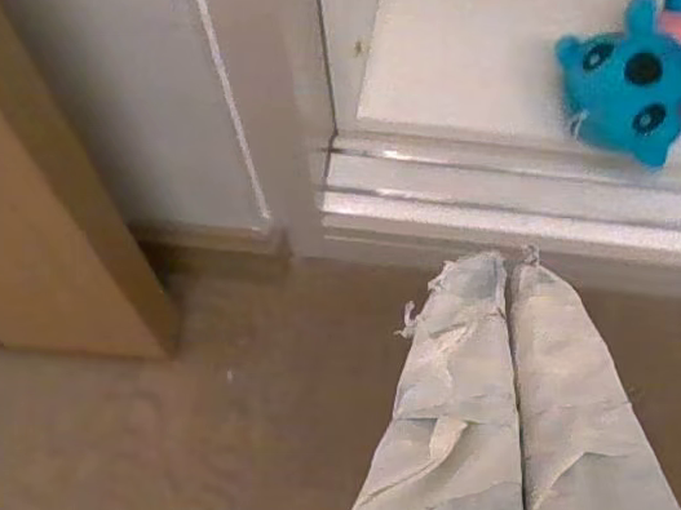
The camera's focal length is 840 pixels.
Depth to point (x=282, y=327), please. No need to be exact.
76 centimeters

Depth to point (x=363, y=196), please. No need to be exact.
75 centimeters

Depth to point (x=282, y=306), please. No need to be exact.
77 centimeters

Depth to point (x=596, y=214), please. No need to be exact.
72 centimeters

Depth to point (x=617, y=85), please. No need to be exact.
68 centimeters

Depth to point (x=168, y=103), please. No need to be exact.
63 centimeters

